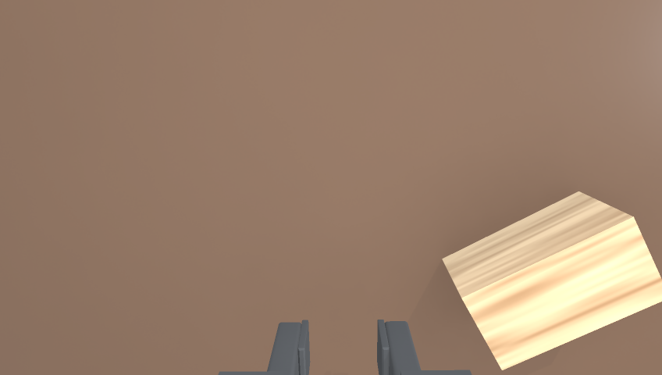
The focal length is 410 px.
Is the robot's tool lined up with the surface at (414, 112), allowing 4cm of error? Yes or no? No
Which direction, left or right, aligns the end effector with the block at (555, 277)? Right for the block at (555, 277).
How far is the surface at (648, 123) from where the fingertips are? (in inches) The gap is 5.1in.
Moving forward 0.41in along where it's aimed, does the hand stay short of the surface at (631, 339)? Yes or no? Yes
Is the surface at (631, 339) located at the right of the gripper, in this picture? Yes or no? Yes
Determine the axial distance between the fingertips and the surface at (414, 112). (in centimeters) 2.7cm.
